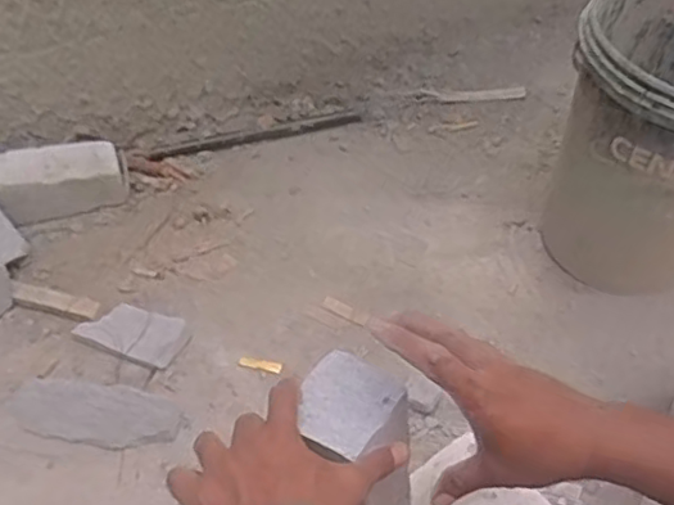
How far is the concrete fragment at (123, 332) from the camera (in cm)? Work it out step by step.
Edge pixels: (78, 324), (175, 358)
Actual size ≈ 14.5 cm
Apparent size = √((175 - 78)² + (358 - 324)²) = 103 px
Focal length ≈ 730 px
Depth = focal length · actual size / apparent size = 730 · 14.5 / 103 = 102.8 cm
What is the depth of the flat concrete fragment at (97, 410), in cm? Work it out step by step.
Edge pixels: (13, 398), (183, 428)
Actual size ≈ 21.6 cm
Apparent size = √((183 - 13)² + (428 - 398)²) = 173 px
Depth = focal length · actual size / apparent size = 730 · 21.6 / 173 = 91.1 cm
